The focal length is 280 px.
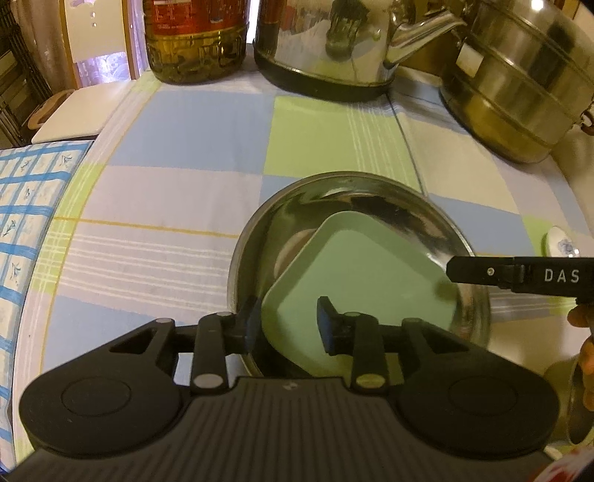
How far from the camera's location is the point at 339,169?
0.28 metres

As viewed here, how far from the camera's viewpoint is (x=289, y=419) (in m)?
0.05

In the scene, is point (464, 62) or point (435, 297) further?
point (464, 62)

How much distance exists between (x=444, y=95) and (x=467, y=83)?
7.2 centimetres

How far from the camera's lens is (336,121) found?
0.33 meters

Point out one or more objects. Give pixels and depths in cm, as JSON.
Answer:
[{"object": "checked cloth", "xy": [178, 156], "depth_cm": 26.4}]

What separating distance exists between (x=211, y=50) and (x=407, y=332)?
0.38m

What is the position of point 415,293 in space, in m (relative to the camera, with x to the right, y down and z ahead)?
(0.106, 0.050, 0.212)

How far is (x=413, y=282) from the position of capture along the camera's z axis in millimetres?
217

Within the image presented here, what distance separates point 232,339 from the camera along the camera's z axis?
92 mm

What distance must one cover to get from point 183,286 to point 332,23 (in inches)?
13.25

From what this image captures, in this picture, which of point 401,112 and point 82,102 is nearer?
point 401,112

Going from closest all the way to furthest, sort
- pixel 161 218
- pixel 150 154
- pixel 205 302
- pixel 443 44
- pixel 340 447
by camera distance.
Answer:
pixel 340 447 → pixel 205 302 → pixel 161 218 → pixel 150 154 → pixel 443 44

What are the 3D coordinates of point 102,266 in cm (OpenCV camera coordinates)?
(-15.8, 2.7, 19.4)

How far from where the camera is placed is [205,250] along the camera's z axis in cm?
21.6

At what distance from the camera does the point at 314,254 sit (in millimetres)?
218

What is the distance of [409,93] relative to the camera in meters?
0.39

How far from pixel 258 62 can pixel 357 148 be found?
0.20m
